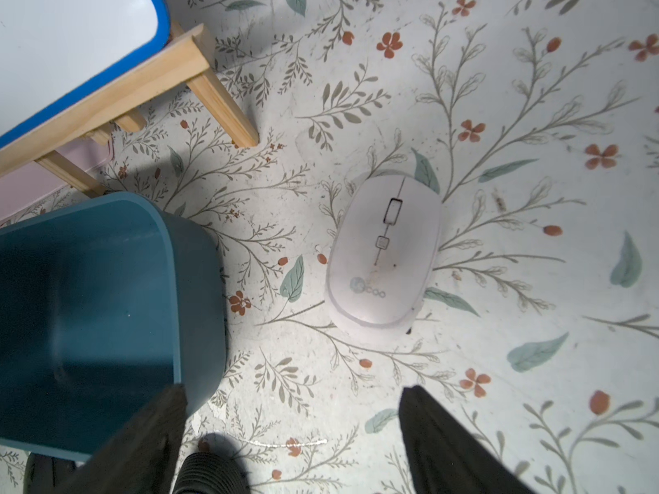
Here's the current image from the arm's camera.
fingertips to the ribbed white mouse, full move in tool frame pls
5.1 cm to the right, 1.5 cm up and 7.9 cm forward.
